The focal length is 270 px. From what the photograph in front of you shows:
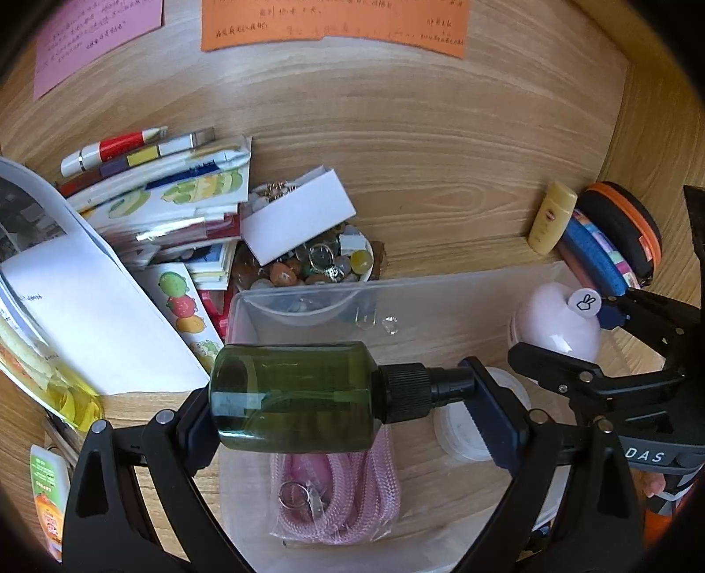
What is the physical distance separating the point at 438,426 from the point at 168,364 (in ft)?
0.624

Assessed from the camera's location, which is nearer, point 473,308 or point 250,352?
point 250,352

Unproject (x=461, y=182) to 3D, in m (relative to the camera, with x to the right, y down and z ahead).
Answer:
(0.107, -0.102, 0.239)

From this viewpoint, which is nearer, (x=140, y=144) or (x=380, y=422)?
(x=380, y=422)

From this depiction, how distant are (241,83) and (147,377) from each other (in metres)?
0.216

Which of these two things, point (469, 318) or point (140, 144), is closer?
point (140, 144)

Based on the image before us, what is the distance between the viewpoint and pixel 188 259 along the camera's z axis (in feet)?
0.410

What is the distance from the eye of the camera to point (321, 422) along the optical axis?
78mm

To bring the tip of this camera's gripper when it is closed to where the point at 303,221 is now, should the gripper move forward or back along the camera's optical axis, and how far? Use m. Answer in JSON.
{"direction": "forward", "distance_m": 0.030}

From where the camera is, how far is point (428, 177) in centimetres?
22.4

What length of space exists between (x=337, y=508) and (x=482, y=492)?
0.356 feet

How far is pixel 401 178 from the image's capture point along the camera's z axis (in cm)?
21.7

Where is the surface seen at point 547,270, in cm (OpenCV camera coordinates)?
(15.8, -1.2, 17.8)

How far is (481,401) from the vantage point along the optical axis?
8.5 cm

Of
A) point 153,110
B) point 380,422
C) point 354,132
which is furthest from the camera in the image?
point 354,132

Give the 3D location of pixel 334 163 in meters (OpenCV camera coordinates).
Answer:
(-0.014, -0.092, 0.190)

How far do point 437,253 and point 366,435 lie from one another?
0.252 metres

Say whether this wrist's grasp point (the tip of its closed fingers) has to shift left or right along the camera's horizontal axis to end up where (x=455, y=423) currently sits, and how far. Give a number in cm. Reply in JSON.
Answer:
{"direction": "right", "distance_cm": 6.6}

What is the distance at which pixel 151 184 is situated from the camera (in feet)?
0.361

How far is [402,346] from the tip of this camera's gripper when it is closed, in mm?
95

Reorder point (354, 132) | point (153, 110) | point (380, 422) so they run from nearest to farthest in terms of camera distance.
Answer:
point (380, 422), point (153, 110), point (354, 132)

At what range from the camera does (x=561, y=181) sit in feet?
0.911

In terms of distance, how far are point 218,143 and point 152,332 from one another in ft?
0.392

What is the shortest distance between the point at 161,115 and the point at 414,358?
260mm

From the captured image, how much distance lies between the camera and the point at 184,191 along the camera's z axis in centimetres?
11.1

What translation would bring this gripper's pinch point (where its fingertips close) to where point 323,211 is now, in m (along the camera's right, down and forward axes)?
(-0.018, -0.080, 0.028)

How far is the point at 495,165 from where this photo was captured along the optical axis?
23.4 cm
